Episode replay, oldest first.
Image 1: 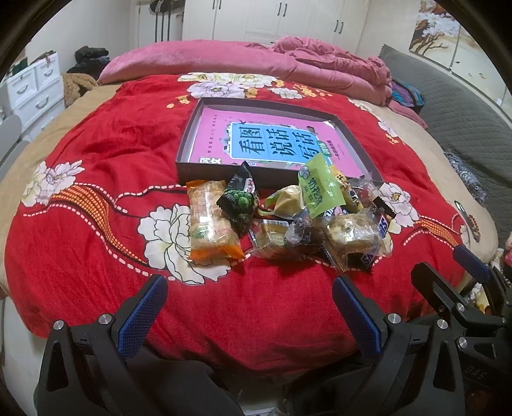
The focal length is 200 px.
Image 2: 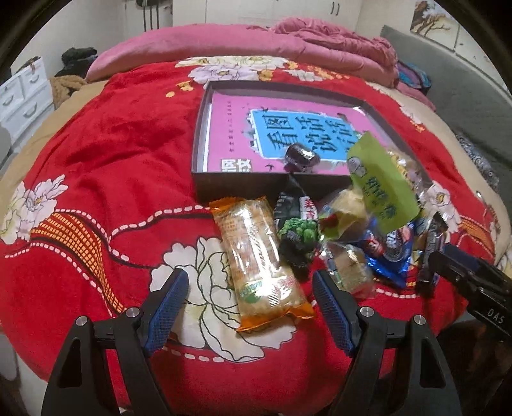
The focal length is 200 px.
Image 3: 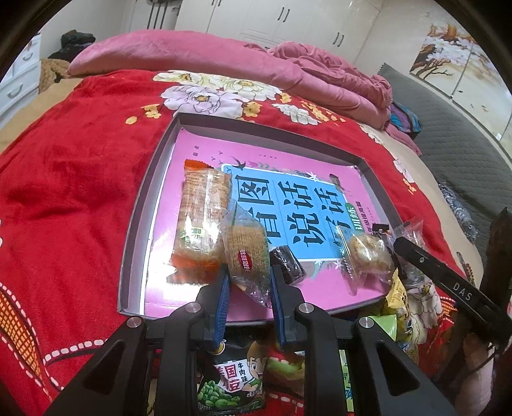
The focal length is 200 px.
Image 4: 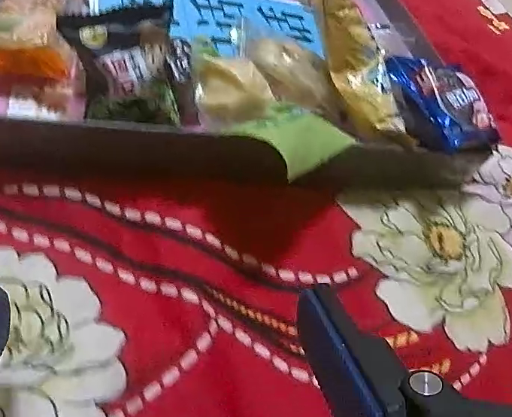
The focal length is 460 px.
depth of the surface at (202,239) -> About 196 millimetres.
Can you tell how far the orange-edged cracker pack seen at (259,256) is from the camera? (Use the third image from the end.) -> About 121 millimetres.
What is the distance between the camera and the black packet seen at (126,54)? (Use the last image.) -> About 176 millimetres.
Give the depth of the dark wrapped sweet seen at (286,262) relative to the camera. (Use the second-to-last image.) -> About 140 millimetres.
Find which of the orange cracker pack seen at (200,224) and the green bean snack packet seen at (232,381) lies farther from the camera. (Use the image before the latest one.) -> The orange cracker pack.
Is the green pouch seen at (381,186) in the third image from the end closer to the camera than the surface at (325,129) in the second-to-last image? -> Yes.
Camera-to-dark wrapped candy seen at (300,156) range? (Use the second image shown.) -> About 180 millimetres.
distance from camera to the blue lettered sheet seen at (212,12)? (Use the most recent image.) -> About 291 millimetres.
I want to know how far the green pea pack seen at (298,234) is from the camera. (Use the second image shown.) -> About 119 millimetres.
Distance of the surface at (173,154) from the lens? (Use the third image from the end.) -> About 199 millimetres.
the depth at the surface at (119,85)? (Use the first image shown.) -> About 485 millimetres.
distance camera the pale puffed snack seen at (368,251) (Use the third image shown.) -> About 166 millimetres.
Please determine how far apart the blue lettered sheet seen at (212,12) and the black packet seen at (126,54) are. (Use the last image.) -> About 136 millimetres.
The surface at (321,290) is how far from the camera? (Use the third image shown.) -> About 158 millimetres.
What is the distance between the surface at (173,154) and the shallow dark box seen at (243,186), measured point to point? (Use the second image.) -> About 101 millimetres.
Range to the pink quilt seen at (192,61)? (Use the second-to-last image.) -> About 385 millimetres.
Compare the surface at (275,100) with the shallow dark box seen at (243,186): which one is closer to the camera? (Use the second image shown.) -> The shallow dark box seen at (243,186).
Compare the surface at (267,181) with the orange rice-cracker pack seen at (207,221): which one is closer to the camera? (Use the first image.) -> The orange rice-cracker pack seen at (207,221).
